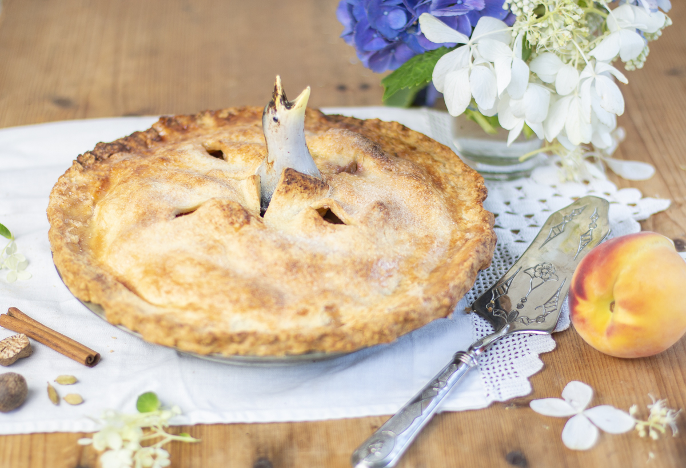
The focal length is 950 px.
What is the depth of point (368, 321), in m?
0.50
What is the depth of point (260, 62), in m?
0.90
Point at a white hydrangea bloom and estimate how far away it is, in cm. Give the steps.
Pixel: (582, 417)
Edges: (531, 400), (630, 430)
Span in pixels = √((630 - 531)² + (430 - 400)²) = 103 px
True span ≈ 5.6 cm
Depth = focal length · true span / span in pixels = 950 · 5.6 / 103 = 51.7 cm
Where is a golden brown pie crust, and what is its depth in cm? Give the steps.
Pixel: (280, 262)
Edges: (51, 234), (493, 238)
Span in pixels = √((493 - 51)² + (238 - 234)²) = 442 px
True span ≈ 25.3 cm
Depth = focal length · true span / span in pixels = 950 · 25.3 / 442 = 54.4 cm
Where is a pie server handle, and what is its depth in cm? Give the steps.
Pixel: (419, 409)
Edges: (361, 467), (504, 327)
Span in pixels = √((504 - 361)² + (467 - 327)²) = 200 px
True span ≈ 10.6 cm
Depth = focal length · true span / span in pixels = 950 · 10.6 / 200 = 50.4 cm
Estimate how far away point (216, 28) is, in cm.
95.5
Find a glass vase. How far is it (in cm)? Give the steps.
Pixel: (495, 151)
Edges: (453, 136), (538, 166)
Span in pixels = √((538 - 453)² + (166 - 136)²) = 90 px
True span ≈ 6.7 cm
Depth = focal length · true span / span in pixels = 950 · 6.7 / 90 = 70.7 cm
